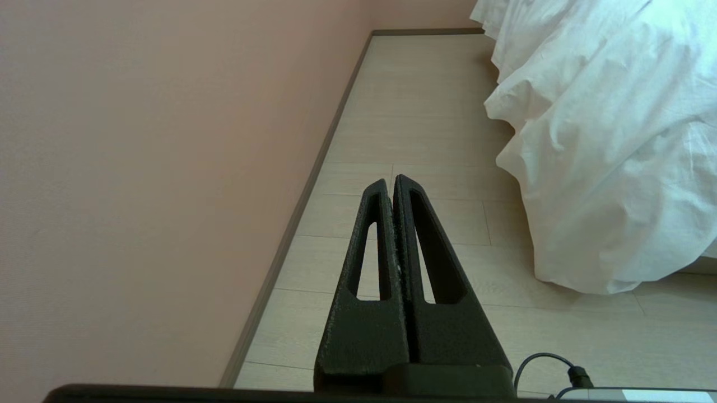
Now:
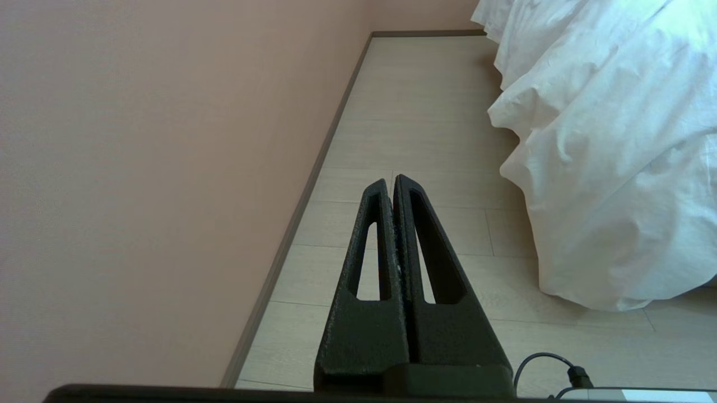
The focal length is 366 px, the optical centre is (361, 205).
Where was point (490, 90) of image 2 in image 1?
[488, 87]
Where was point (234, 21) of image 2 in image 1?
[240, 17]
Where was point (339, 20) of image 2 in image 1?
[340, 18]
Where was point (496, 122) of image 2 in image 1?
[492, 114]
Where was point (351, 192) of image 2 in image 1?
[353, 186]
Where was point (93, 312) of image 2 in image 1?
[113, 286]
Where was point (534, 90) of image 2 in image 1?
[528, 83]
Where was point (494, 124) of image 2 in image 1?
[490, 116]
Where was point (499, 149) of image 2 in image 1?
[495, 143]
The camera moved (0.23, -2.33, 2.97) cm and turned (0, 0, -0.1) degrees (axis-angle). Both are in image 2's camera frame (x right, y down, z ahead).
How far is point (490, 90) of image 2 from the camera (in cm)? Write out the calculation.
Same point in image 1: (488, 87)
Lens distortion: small
With the camera's turn undone = (488, 87) rotated by (0, 0, 0.1) degrees = (488, 87)
Shift in y = 87 - 90 = -3 px, too small to triangulate
Estimated depth ≈ 181.4 cm
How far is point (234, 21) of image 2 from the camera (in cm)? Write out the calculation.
Same point in image 1: (240, 17)
Lens distortion: small
With the camera's turn undone = (240, 17) rotated by (0, 0, 0.1) degrees = (240, 17)
Shift in x = 240 - 234 = 6 px, too small to triangulate
Estimated depth ≈ 68.7 cm
